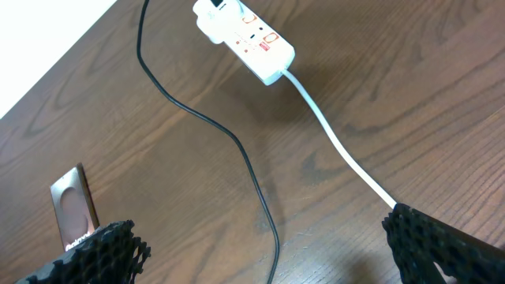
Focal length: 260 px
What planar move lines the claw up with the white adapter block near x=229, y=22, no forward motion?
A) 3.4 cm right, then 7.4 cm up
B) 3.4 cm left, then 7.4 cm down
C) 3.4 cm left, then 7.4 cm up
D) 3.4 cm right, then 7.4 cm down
C)
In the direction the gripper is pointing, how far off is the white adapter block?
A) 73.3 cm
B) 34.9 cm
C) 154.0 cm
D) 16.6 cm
B)
